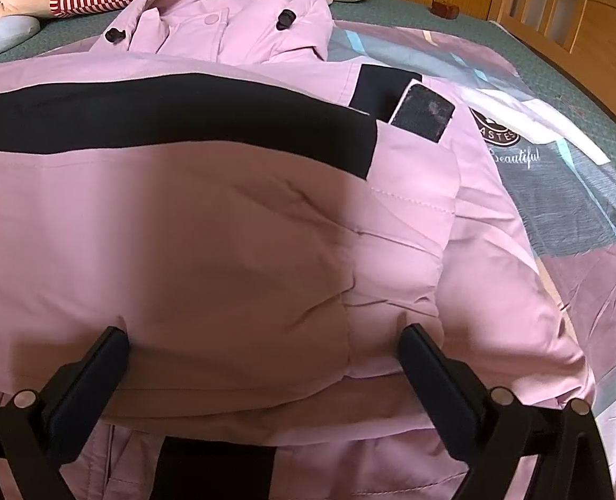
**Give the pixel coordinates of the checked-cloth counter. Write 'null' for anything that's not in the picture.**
null

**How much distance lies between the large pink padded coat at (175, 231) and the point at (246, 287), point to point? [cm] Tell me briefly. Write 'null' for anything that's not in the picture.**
I'd say 3.1 cm.

